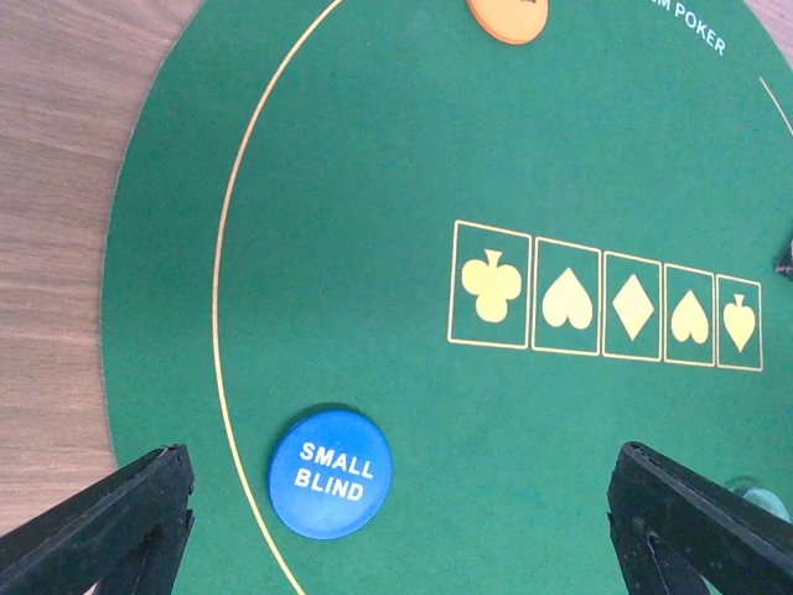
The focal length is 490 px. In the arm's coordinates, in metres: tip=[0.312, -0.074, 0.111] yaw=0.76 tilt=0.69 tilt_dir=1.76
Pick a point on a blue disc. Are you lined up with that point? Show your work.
Blue disc: pixel (331, 461)
Spot straight below the gripper: (294, 423)
Offset right in the image ≈ 0.013 m
Offset up in the image ≈ -0.015 m
Image right, in the arm's axes = (cos(yaw), sin(yaw)) = (cos(0.76), sin(0.76)) = (0.725, 0.689)
Image up, in the arm's axes = (-sin(yaw), cos(yaw)) = (-0.689, 0.725)
Move = offset right · image right + offset up · image up = 0.013 · (0.725, 0.689) + (-0.015) · (-0.689, 0.725) = (0.020, -0.002) m
Target = tip + move = (0.312, -0.074) + (0.020, -0.002) = (0.332, -0.076) m
Distance to move = √(0.020² + (-0.002)²) = 0.02010 m
Lined up (within 0.02 m)? 0.02010 ≥ 0.02, so no
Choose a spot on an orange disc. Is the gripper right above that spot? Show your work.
Orange disc: pixel (513, 21)
Spot straight below the gripper: (294, 423)
Offset right in the image ≈ 0.106 m
Offset up in the image ≈ 0.189 m
Image right, in the arm's axes = (cos(yaw), sin(yaw)) = (cos(0.76), sin(0.76)) = (0.725, 0.689)
Image up, in the arm's axes = (-sin(yaw), cos(yaw)) = (-0.689, 0.725)
Move = offset right · image right + offset up · image up = 0.106 · (0.725, 0.689) + 0.189 · (-0.689, 0.725) = (-0.053, 0.210) m
Target = tip + move = (0.312, -0.074) + (-0.053, 0.210) = (0.259, 0.136) m
Distance to move = √((-0.053)² + 0.210²) = 0.217 m
Lined up (within 0.02 m)? 0.217 ≥ 0.02, so no
